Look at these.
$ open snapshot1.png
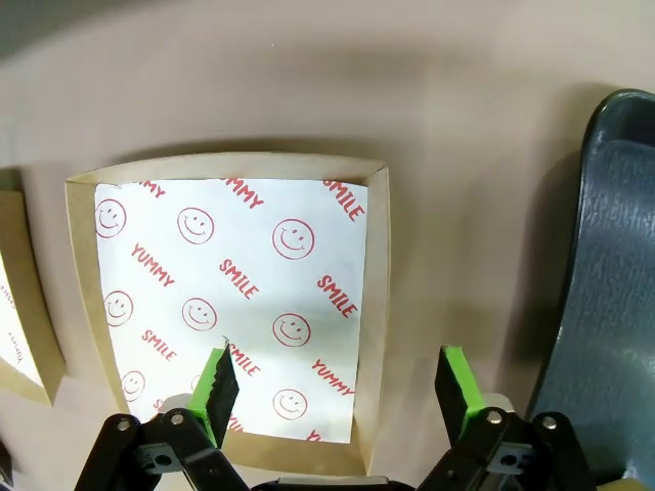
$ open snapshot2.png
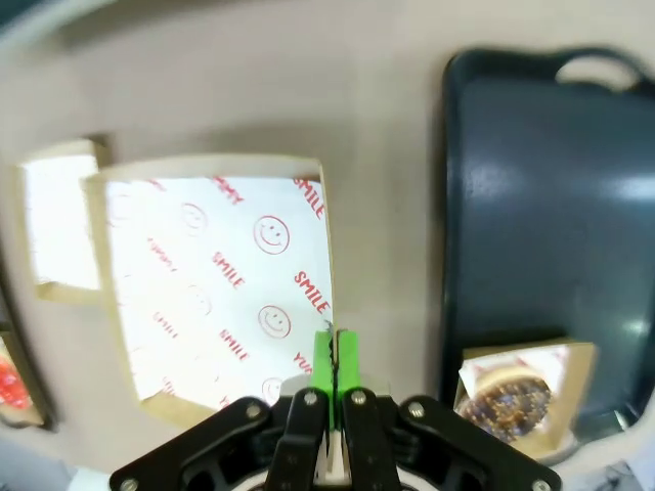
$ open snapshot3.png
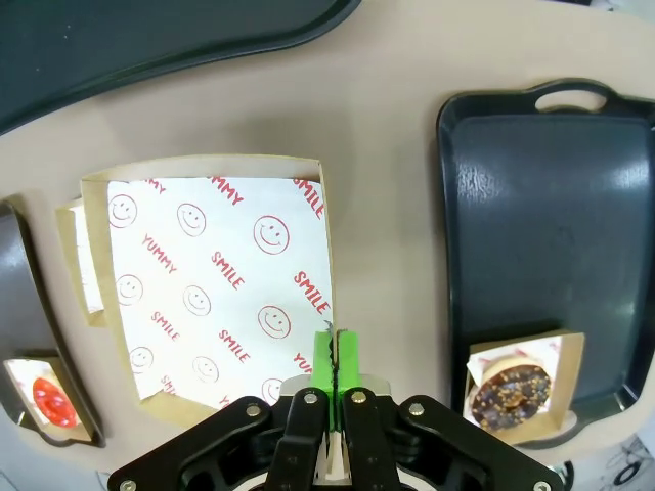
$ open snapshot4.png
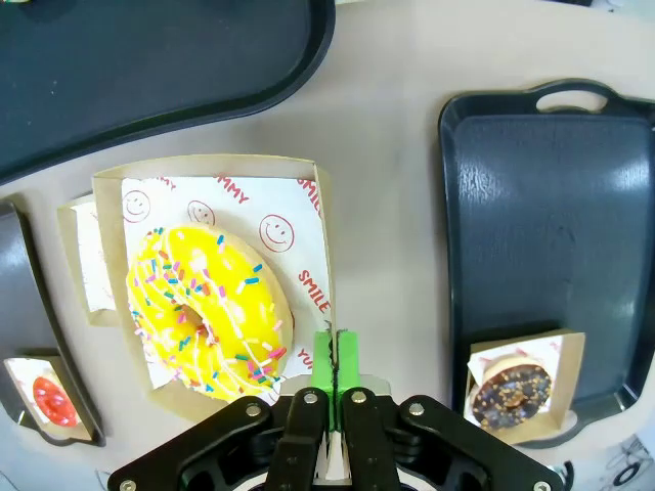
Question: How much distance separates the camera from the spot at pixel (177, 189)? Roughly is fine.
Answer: Measured from the camera, the spot at pixel (177, 189) is 17 cm away.

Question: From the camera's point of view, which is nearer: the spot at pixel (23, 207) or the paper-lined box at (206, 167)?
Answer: Between the spot at pixel (23, 207) and the paper-lined box at (206, 167), the one that comes first in depth is the paper-lined box at (206, 167).

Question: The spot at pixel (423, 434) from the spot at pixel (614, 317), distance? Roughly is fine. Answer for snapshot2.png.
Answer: The distance separating the spot at pixel (423, 434) and the spot at pixel (614, 317) is roughly 33 cm.

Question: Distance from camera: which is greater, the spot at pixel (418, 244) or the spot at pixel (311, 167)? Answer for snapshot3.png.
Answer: As for the spot at pixel (418, 244) and the spot at pixel (311, 167), the farther away is the spot at pixel (418, 244).

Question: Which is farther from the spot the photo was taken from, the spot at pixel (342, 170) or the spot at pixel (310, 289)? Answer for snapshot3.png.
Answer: Between the spot at pixel (310, 289) and the spot at pixel (342, 170), the one that lies farther from the camera is the spot at pixel (342, 170).

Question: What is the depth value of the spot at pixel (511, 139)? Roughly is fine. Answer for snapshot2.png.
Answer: The estimated depth of the spot at pixel (511, 139) from the camera is 25 cm.

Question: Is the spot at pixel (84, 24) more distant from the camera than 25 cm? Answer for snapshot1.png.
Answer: no

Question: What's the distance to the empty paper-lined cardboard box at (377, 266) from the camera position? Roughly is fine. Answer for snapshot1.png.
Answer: The distance from the camera to the empty paper-lined cardboard box at (377, 266) is 15 cm.

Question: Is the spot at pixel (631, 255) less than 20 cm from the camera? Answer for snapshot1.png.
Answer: yes

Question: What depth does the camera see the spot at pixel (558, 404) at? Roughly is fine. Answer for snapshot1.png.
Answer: The camera depth at the spot at pixel (558, 404) is 16 cm.

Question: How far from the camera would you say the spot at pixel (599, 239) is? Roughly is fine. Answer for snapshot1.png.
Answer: The camera depth at the spot at pixel (599, 239) is 14 cm.

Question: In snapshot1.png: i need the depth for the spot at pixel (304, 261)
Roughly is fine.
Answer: The spot at pixel (304, 261) sits 15 cm from the camera.

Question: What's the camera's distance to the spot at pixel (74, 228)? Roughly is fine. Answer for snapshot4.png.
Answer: Looking through the camera, the spot at pixel (74, 228) is about 37 cm away.

